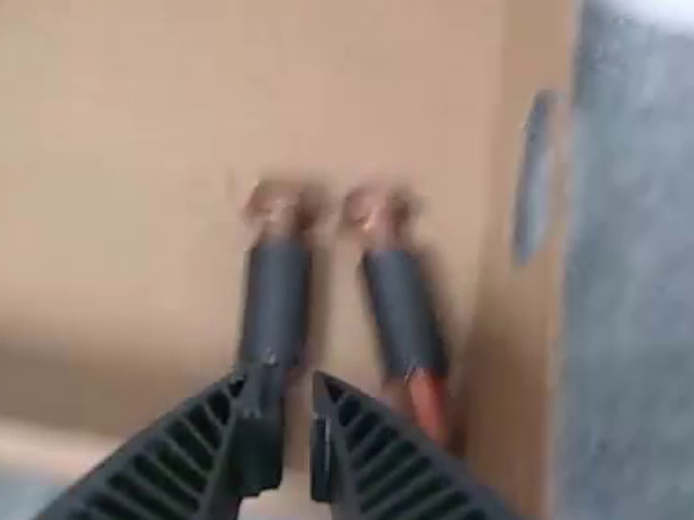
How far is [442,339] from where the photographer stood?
21.0cm

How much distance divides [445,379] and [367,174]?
0.211 ft

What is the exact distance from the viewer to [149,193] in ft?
0.76

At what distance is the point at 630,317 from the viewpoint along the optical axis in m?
0.23

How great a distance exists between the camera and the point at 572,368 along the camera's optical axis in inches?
8.79

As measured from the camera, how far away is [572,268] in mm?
234

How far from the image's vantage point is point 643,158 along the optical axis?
9.79 inches

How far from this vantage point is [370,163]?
0.784 feet

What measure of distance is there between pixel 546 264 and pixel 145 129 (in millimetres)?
125

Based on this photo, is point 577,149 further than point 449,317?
Yes

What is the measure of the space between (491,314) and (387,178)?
53 mm

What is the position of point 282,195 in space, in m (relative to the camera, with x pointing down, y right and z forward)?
(-0.018, -0.017, 0.222)

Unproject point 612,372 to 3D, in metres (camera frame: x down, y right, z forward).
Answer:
(0.030, 0.072, 0.224)

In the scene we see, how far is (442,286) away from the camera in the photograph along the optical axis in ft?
0.74

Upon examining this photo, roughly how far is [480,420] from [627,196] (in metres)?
0.09

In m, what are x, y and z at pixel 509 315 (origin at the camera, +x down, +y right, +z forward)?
(0.013, 0.038, 0.193)

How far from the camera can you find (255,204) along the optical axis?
0.22m

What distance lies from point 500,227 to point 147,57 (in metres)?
0.12

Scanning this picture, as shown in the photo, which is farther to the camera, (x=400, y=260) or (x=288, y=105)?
(x=288, y=105)

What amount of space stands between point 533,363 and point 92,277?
0.391 ft

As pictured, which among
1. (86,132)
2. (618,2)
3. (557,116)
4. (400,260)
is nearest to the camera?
(557,116)

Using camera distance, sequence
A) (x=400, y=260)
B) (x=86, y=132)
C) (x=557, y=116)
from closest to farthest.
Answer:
(x=557, y=116)
(x=400, y=260)
(x=86, y=132)
